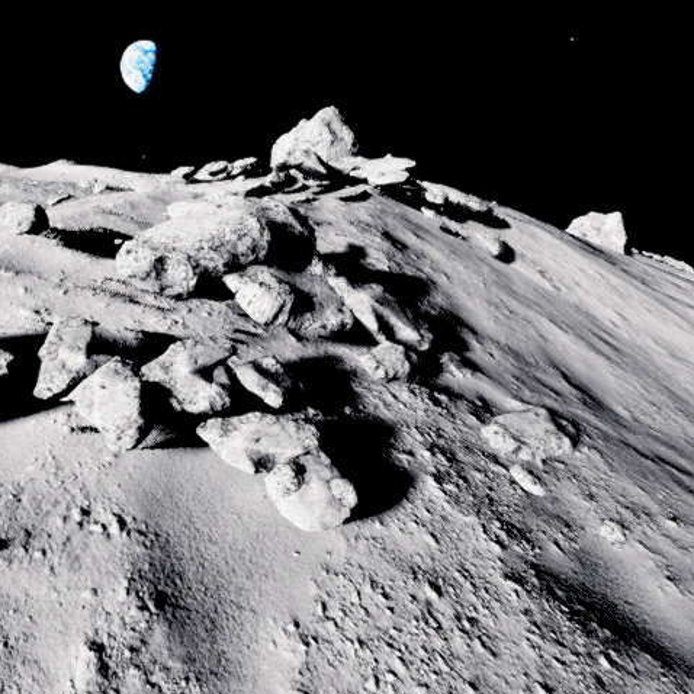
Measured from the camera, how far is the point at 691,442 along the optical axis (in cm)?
646

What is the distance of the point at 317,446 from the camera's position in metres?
2.81

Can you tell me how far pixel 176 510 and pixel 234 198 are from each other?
3106mm

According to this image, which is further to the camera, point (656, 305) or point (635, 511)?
point (656, 305)

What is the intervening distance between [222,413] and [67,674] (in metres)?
1.79

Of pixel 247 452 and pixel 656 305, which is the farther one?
pixel 656 305

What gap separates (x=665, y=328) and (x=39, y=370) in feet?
42.6

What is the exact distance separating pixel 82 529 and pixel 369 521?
63.6 inches

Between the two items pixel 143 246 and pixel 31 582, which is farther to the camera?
pixel 143 246

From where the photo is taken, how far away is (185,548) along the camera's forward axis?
2.24 metres

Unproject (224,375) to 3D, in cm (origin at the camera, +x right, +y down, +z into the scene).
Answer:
(-84, 20, 306)

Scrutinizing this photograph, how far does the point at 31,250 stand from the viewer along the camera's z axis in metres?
4.42

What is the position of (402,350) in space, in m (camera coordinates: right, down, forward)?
(0.51, 0.05, 4.47)

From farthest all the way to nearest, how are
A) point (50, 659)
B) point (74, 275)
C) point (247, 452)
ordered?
point (74, 275) → point (247, 452) → point (50, 659)

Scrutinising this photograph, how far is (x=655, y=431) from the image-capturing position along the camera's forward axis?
6.21 m

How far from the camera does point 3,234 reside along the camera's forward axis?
184 inches

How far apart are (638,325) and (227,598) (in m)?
11.7

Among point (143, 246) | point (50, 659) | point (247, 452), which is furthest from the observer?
point (143, 246)

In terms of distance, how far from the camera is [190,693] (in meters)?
1.72

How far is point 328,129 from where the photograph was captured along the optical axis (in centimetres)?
1720

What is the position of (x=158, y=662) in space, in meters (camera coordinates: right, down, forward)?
(-0.78, 1.31, 1.77)

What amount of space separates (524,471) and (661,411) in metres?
4.26

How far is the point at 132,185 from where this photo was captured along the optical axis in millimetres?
18145
